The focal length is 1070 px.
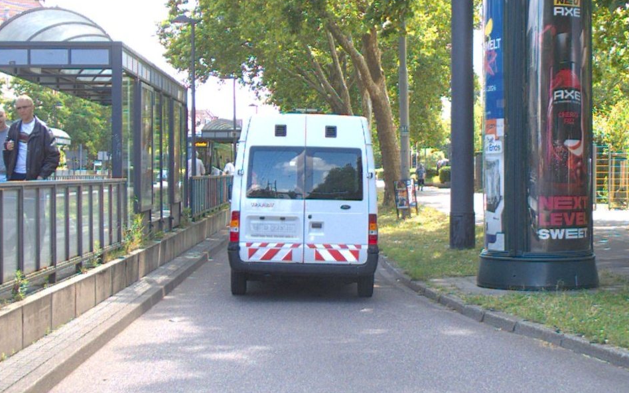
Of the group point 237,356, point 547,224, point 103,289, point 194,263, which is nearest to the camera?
point 237,356

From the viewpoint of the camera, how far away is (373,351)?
9.53m

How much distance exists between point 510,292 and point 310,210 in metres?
2.99

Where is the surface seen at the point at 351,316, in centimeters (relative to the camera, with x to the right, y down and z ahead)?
(42, 130, 1221)

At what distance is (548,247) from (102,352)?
6.89 meters

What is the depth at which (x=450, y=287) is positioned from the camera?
14.8m

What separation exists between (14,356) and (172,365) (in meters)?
1.25

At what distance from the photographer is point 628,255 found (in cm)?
1862

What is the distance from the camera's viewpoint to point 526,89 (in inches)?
557

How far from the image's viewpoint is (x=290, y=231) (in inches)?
518

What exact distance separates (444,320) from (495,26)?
4.50 m

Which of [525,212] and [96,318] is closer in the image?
[96,318]

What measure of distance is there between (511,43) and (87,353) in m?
7.67

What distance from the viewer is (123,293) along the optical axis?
13143 mm

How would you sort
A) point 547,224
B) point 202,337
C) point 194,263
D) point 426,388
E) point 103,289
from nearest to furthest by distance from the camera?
point 426,388, point 202,337, point 103,289, point 547,224, point 194,263

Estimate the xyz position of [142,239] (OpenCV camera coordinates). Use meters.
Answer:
(-2.47, 0.58, 15.42)

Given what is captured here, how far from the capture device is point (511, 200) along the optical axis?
563 inches

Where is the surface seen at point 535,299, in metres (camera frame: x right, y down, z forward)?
(2.54, 1.13, 12.36)

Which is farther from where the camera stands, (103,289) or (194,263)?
(194,263)

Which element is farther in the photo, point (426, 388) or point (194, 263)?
point (194, 263)

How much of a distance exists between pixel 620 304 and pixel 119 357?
5.86 m

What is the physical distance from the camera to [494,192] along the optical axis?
14612 millimetres

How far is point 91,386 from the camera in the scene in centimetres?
794
